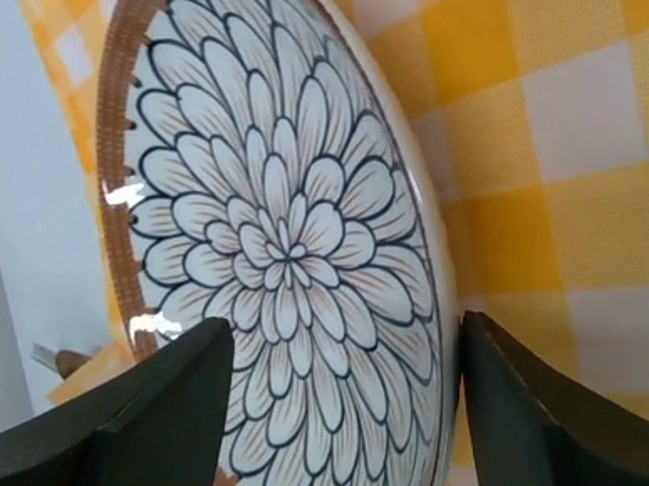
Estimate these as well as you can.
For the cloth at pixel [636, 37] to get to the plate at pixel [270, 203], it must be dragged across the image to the left.
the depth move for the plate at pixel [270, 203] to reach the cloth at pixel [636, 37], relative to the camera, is closer
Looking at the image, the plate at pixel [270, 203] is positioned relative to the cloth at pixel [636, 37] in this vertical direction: down.
